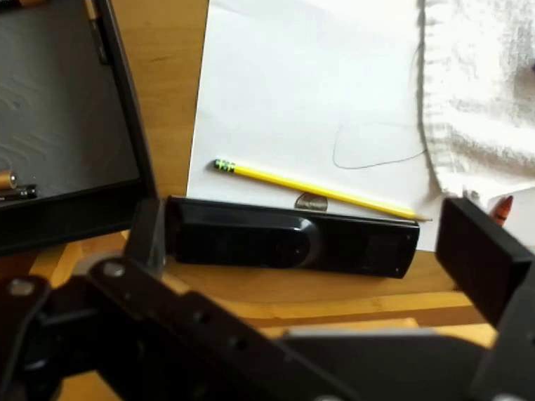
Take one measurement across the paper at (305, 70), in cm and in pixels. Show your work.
Physical size ≈ 14.7 cm
Opposite edges: (202, 58), (417, 84)
Size in the image = √((417 − 202)² + (84 − 58)²) = 217 px
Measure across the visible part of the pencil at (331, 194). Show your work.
Physical size ≈ 17.1 cm
Opposite edges: (213, 163), (430, 220)
Size in the image = √((430 − 213)² + (220 − 163)²) = 224 px
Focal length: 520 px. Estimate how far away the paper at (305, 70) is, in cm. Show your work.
Depth = focal length × physical size ÷ size in the image = 520 × 14.7 ÷ 217 = 35.2 cm
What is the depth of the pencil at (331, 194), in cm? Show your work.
Depth = focal length × physical size ÷ size in the image = 520 × 17.1 ÷ 224 = 39.7 cm
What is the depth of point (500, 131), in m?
0.36
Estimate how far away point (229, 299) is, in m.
0.42
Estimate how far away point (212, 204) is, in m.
0.38
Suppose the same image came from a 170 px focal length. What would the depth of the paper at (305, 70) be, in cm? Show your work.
Depth = focal length × physical size ÷ size in the image = 170 × 14.7 ÷ 217 = 11.5 cm
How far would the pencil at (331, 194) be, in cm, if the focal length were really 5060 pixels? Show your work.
Depth = focal length × physical size ÷ size in the image = 5060 × 17.1 ÷ 224 = 386.3 cm
